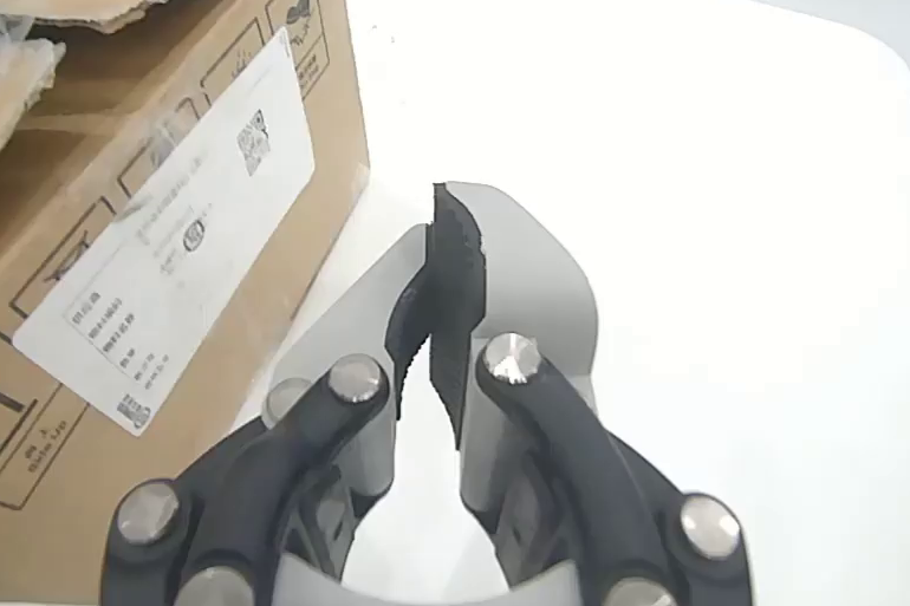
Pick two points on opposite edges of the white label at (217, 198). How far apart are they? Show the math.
Real size: about 12.5 cm
Edges: (73, 390), (298, 91)
Size in pixels = sqrt((298 - 73)^2 + (390 - 91)^2) = 374 px
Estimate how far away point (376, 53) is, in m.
0.398
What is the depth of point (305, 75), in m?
0.223
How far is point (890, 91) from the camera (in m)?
0.381
